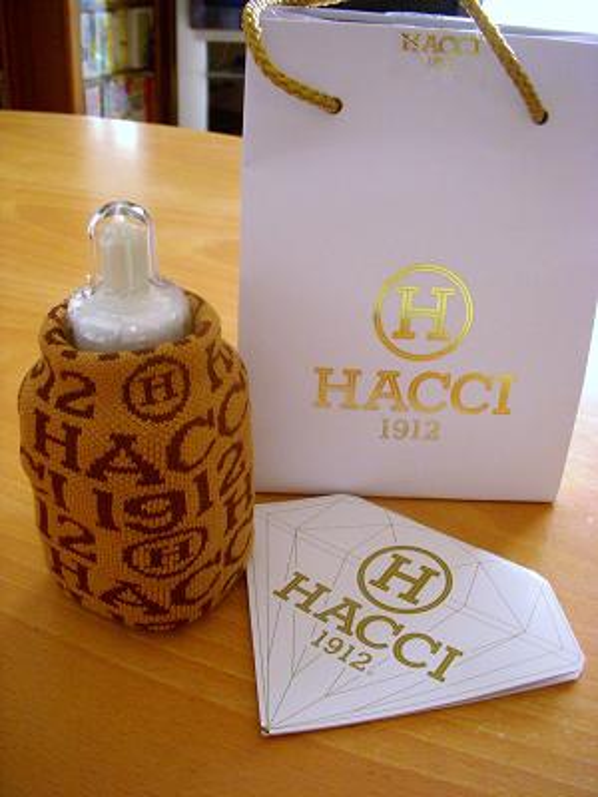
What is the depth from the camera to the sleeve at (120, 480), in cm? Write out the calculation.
Edges: (188, 292), (188, 622)
Physical span across the view ≈ 11.0 cm
Span in pixels = 622 - 292 = 330 px
Focal length ≈ 880 px
Depth = focal length · physical span / span in pixels = 880 · 11.0 / 330 = 29.3 cm
